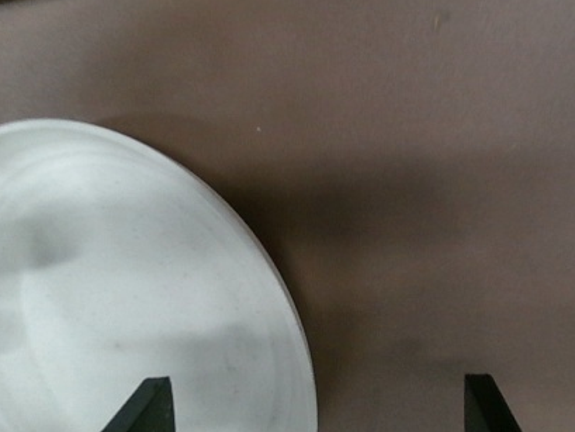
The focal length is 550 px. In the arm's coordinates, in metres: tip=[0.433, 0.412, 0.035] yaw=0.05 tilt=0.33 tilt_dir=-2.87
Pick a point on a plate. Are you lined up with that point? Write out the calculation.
Plate: pixel (121, 275)
Where the gripper would land: (357, 336)
Offset right in the image ~ -0.100 m
Offset up in the image ~ 0.016 m
Image right, in the arm's axes = (cos(yaw), sin(yaw)) = (cos(0.05), sin(0.05)) = (0.999, 0.050)
Image up, in the arm's axes = (-sin(yaw), cos(yaw)) = (-0.050, 0.999)
Move = offset right * image right + offset up * image up = -0.100 * (0.999, 0.050) + 0.016 * (-0.050, 0.999) = (-0.101, 0.011) m
Target = tip + move = (0.433, 0.412) + (-0.101, 0.011) = (0.332, 0.423) m
Length of the move = sqrt((-0.101)**2 + 0.011**2) = 0.102 m
Lined up (within 0.02 m)? 0.102 >= 0.02, so no
